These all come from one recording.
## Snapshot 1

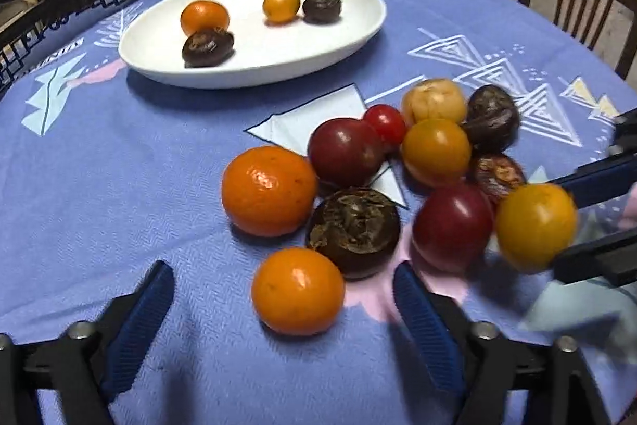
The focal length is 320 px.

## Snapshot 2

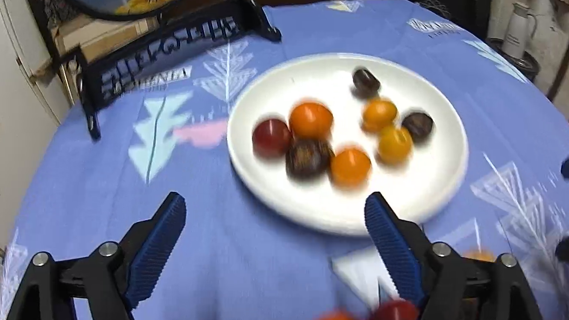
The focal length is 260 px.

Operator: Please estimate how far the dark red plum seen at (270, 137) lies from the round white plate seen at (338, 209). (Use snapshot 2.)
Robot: The distance separating the dark red plum seen at (270, 137) and the round white plate seen at (338, 209) is roughly 9 cm.
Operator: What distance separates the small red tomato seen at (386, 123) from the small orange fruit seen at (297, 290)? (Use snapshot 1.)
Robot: As the crow flies, the small red tomato seen at (386, 123) to the small orange fruit seen at (297, 290) is 11 cm.
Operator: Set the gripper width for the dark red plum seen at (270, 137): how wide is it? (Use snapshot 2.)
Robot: The width across the dark red plum seen at (270, 137) works out to 4 cm.
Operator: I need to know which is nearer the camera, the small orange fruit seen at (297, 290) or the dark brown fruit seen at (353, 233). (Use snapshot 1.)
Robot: Of the small orange fruit seen at (297, 290) and the dark brown fruit seen at (353, 233), the camera is closer to the small orange fruit.
